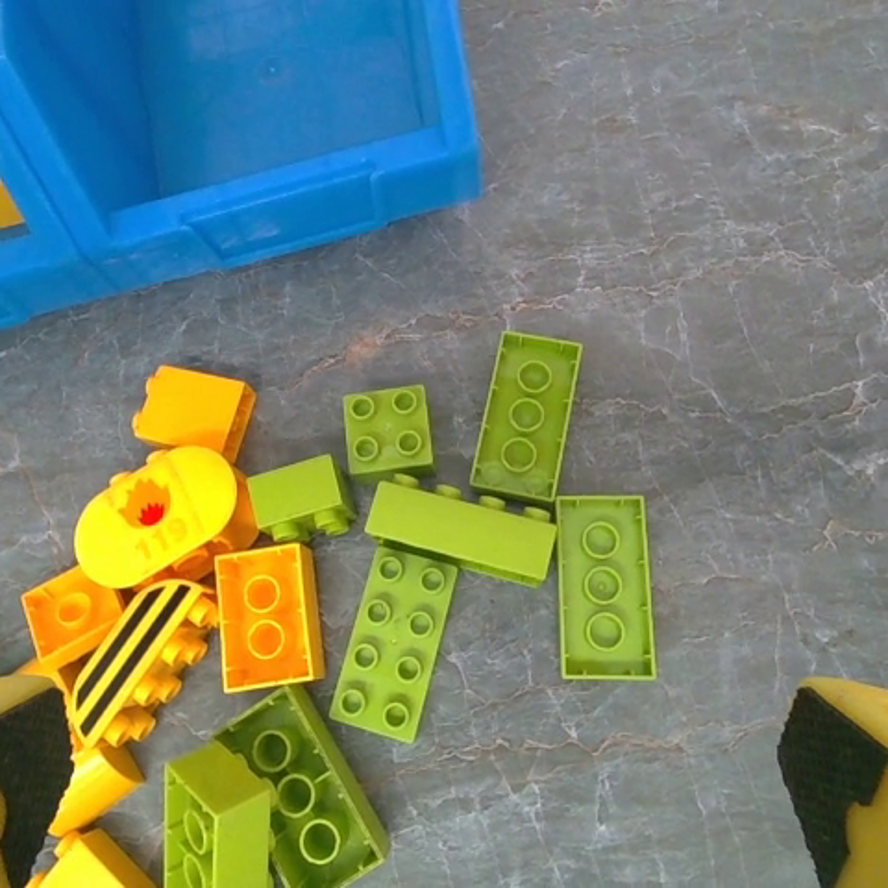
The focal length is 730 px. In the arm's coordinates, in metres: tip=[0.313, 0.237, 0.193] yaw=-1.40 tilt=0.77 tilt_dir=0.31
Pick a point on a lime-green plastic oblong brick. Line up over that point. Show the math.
Lime-green plastic oblong brick: at (535, 374)
Spot straight below the gripper: (489, 681)
Offset right in the picture ≈ 0.022 m
Offset up in the picture ≈ 0.114 m
Picture right, in the arm's axes = (cos(yaw), sin(yaw)) = (cos(-1.40), sin(-1.40)) = (0.170, -0.985)
Picture up, in the arm's axes = (-sin(yaw), cos(yaw)) = (0.985, 0.170)
Move = offset right · picture right + offset up · picture up = 0.022 · (0.170, -0.985) + 0.114 · (0.985, 0.170) = (0.116, -0.002) m
Target = tip + move = (0.313, 0.237) + (0.116, -0.002) = (0.429, 0.235) m
Distance to move = √(0.116² + (-0.002)²) = 0.116 m
Lined up to begin with (within 0.02 m)? 0.116 ≥ 0.02, so no
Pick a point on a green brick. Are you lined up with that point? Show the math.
Green brick: at (605, 602)
Spot straight below the gripper: (489, 681)
Offset right in the picture ≈ 0.042 m
Offset up in the picture ≈ 0.027 m
Picture right, in the arm's axes = (cos(yaw), sin(yaw)) = (cos(-1.40), sin(-1.40)) = (0.170, -0.985)
Picture up, in the arm's axes = (-sin(yaw), cos(yaw)) = (0.985, 0.170)
Move = offset right · picture right + offset up · picture up = 0.042 · (0.170, -0.985) + 0.027 · (0.985, 0.170) = (0.034, -0.037) m
Target = tip + move = (0.313, 0.237) + (0.034, -0.037) = (0.347, 0.200) m
Distance to move = √(0.034² + (-0.037)²) = 0.050 m
Lined up (within 0.02 m)? 0.050 ≥ 0.02, so no
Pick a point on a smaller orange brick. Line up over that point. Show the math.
Smaller orange brick: at (272, 646)
Spot straight below the gripper: (489, 681)
Offset right in the picture ≈ -0.075 m
Offset up in the picture ≈ 0.012 m
Picture right, in the arm's axes = (cos(yaw), sin(yaw)) = (cos(-1.40), sin(-1.40)) = (0.170, -0.985)
Picture up, in the arm's axes = (-sin(yaw), cos(yaw)) = (0.985, 0.170)
Move = offset right · picture right + offset up · picture up = -0.075 · (0.170, -0.985) + 0.012 · (0.985, 0.170) = (-0.001, 0.076) m
Target = tip + move = (0.313, 0.237) + (-0.001, 0.076) = (0.312, 0.313) m
Distance to move = √((-0.001)² + 0.076²) = 0.076 m
Lined up to begin with (within 0.02 m)? 0.076 ≥ 0.02, so no
